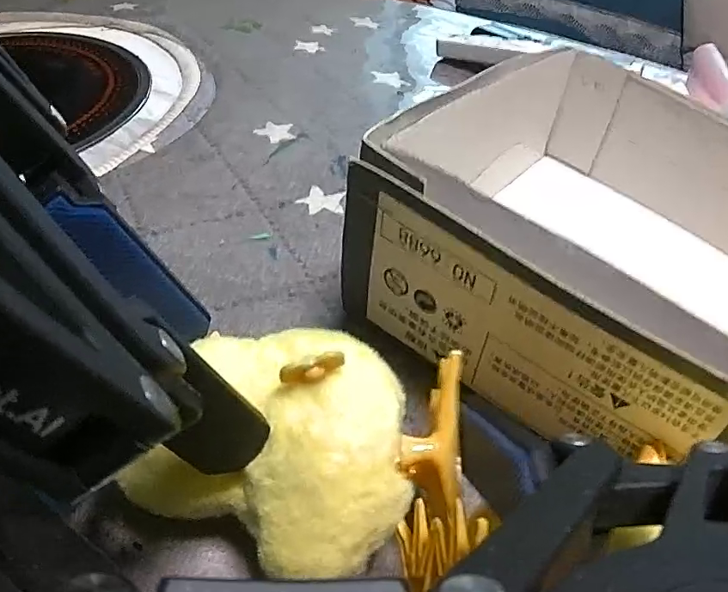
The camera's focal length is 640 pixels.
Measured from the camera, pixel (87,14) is 45.2 centimeters away.
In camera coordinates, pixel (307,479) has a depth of 13.3 centimeters.
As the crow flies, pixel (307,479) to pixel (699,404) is 9.9 centimeters.
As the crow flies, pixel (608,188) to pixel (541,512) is 28.8 centimeters.
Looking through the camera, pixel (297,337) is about 15.5 centimeters away.
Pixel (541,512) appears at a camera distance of 7.9 centimeters.
